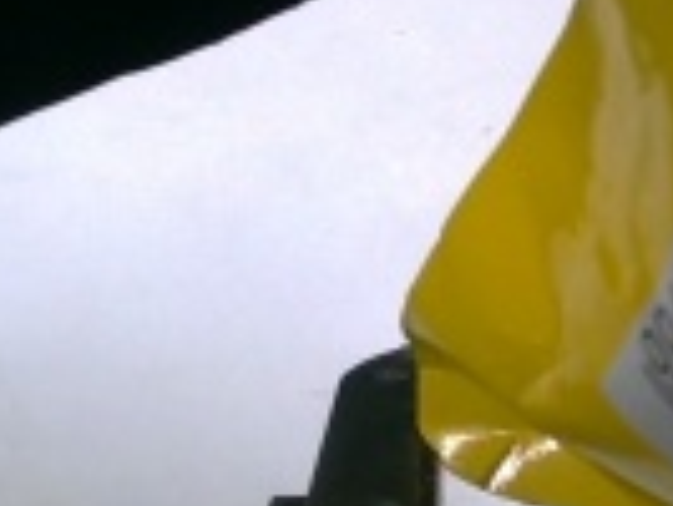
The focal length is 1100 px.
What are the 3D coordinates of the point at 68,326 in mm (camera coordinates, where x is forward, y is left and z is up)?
(323, 75, -22)

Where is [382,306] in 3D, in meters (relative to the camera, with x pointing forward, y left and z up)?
(0.303, -0.013, -0.015)

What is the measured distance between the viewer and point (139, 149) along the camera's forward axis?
384 mm

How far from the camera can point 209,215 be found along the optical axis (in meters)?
0.350

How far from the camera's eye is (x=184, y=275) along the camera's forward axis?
33.0 cm

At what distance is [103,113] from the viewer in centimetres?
40.6

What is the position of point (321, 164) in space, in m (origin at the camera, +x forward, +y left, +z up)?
(0.359, 0.004, 0.027)

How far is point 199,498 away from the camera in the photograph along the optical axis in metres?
0.266

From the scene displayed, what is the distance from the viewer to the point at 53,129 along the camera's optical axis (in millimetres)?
403

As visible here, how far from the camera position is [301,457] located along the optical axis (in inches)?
10.56

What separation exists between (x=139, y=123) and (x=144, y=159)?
0.021 meters

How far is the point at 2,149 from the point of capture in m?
0.398

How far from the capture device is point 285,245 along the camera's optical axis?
33.1 centimetres

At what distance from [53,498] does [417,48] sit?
0.208 meters
